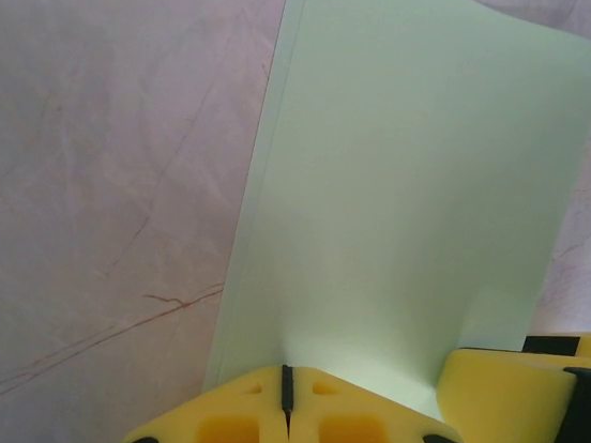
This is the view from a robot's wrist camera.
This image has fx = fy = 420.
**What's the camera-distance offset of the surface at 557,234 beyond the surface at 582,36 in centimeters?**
2.1 cm

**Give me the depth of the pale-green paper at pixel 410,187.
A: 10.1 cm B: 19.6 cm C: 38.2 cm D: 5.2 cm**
A: 10.1 cm

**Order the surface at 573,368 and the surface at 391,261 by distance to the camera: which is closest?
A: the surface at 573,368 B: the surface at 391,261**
A: the surface at 573,368

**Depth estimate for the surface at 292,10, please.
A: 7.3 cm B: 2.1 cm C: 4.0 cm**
A: 7.3 cm

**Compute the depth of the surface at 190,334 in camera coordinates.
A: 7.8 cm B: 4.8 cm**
A: 7.8 cm

